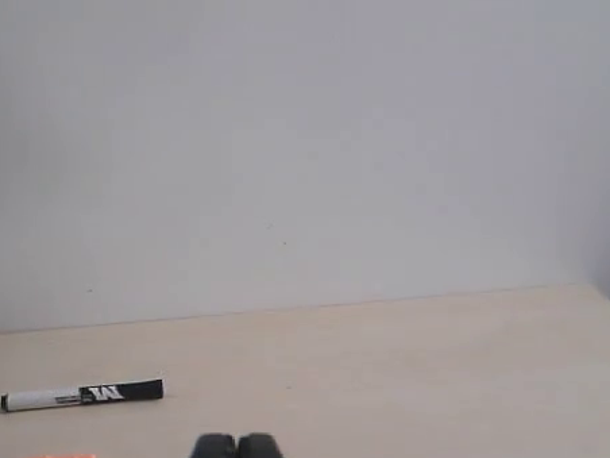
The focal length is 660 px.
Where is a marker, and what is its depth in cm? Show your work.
Position in the image: (92, 395)
Endpoints: (0, 403), (162, 389)
Size in the image = sqrt((162 - 0)**2 + (403 - 389)**2) = 163 px
Physical size ~ 14.6 cm
Distance = focal length * physical size / size in the image = 660 * 14.6 / 163 = 59.1 cm
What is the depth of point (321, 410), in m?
0.580
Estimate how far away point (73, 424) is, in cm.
58.4
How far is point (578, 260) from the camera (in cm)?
73.3
